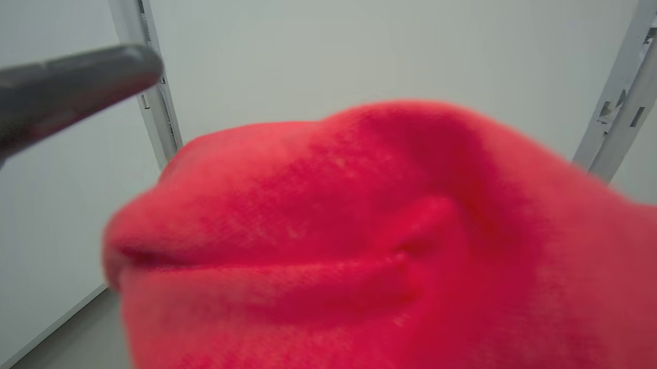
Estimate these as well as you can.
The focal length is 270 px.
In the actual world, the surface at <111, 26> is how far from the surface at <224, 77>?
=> roughly 26.0 centimeters
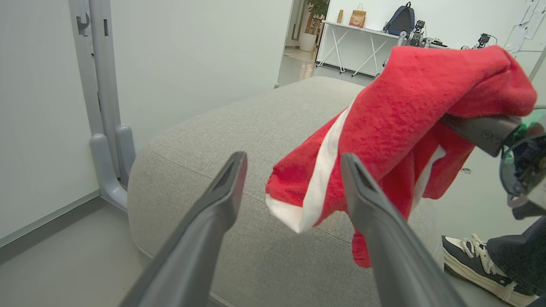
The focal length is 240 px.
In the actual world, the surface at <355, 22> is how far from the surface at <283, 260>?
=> roughly 443.3 centimeters
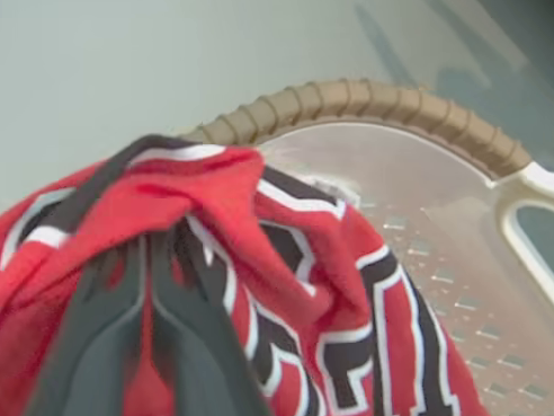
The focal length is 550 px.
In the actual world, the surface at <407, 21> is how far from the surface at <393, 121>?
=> roughly 25.1 centimeters
